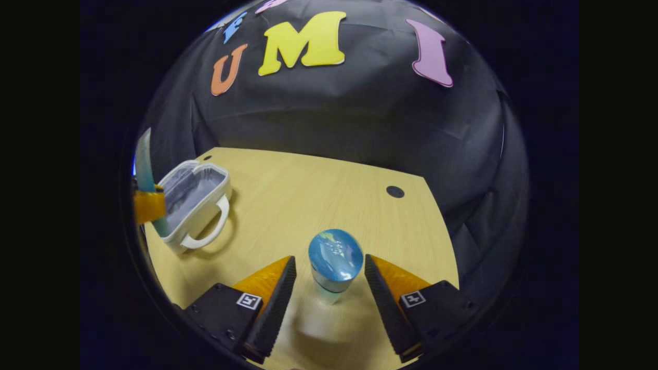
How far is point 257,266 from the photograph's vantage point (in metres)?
0.236

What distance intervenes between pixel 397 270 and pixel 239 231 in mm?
305

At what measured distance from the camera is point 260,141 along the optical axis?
68.8 cm

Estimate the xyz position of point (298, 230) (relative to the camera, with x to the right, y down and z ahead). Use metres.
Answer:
(-0.059, 0.099, 0.317)

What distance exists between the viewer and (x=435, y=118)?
45.4 centimetres

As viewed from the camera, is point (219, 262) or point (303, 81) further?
point (303, 81)

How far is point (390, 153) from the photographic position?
0.580 m

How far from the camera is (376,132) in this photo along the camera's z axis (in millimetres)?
543

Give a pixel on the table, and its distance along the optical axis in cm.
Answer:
[309, 190], 43.4 cm

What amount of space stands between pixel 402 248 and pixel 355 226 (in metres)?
0.108

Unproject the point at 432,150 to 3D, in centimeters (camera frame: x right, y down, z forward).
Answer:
(37.2, -14.9, 52.8)

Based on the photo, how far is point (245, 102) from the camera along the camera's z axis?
0.583 metres

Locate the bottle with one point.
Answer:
[333, 266]

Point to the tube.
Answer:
(144, 170)

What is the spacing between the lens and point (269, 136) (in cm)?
66.3

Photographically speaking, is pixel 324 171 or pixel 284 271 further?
pixel 324 171

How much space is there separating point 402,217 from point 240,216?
0.370 metres

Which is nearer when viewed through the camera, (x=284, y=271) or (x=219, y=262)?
(x=284, y=271)

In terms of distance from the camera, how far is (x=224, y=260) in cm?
23.4

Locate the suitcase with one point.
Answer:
(197, 203)

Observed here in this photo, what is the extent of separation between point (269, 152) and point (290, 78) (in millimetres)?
343
